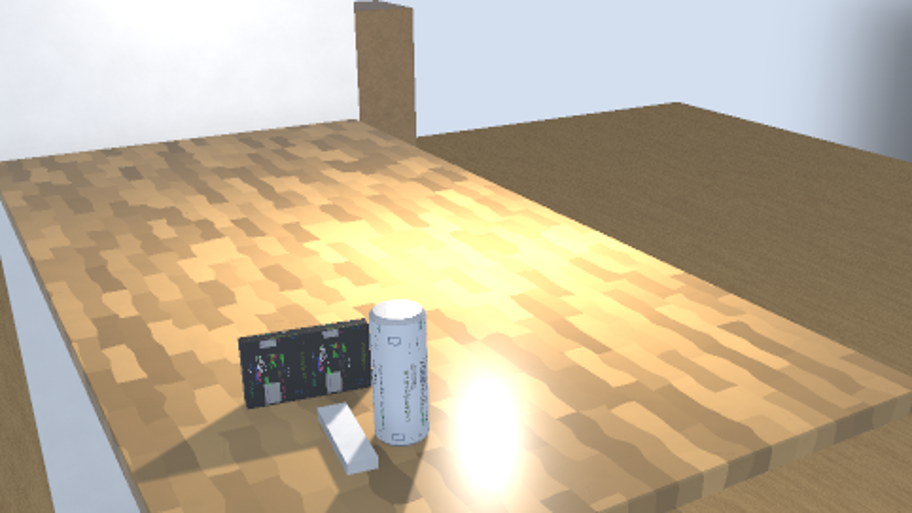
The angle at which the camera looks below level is 21°.
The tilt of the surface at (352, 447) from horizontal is 1°.
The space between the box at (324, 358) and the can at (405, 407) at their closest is 3.1 in.
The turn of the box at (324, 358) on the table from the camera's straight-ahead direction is 70°.
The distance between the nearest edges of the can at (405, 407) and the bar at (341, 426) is 0.5 in.
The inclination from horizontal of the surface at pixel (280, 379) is 90°.
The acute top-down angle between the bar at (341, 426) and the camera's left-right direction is 68°.
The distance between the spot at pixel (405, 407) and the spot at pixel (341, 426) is 2.9 in.
